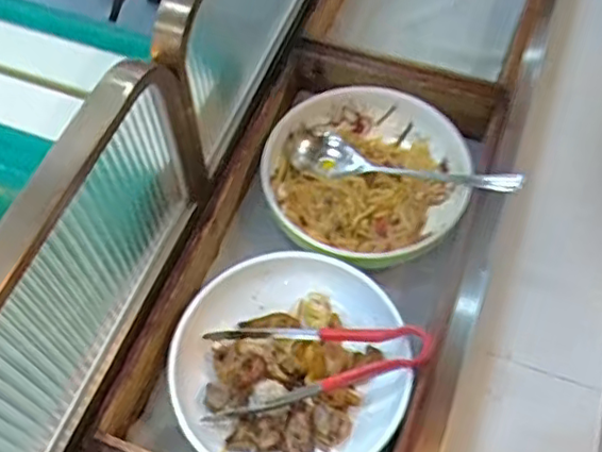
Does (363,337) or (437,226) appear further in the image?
(437,226)

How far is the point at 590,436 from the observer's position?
0.855 metres

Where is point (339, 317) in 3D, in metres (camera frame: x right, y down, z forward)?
(0.043, 0.102, 0.746)

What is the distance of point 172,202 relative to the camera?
722 millimetres

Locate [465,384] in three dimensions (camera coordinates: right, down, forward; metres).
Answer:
(0.218, 0.210, 0.887)

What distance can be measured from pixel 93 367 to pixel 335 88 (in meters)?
0.470

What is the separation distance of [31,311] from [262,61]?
0.392 m

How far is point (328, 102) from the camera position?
0.896 m

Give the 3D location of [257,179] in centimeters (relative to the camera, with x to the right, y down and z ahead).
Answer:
(-5.3, -5.7, 81.7)

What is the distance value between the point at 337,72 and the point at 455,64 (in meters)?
0.211

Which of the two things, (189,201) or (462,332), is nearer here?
(189,201)

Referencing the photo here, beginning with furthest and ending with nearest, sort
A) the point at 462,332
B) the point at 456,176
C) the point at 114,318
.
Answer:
1. the point at 462,332
2. the point at 456,176
3. the point at 114,318

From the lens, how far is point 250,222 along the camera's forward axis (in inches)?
31.92

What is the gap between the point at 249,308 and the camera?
0.768 metres

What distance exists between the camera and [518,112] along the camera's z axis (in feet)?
3.206

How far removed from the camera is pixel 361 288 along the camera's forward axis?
733 mm

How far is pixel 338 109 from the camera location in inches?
35.24

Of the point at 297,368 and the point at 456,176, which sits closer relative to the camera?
the point at 297,368

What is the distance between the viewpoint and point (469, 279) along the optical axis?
0.902 m

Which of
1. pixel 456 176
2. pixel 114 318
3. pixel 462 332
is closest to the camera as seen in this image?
pixel 114 318

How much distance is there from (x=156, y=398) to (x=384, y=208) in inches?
13.66

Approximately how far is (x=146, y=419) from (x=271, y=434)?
0.137 meters

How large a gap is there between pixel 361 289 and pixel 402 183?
174mm
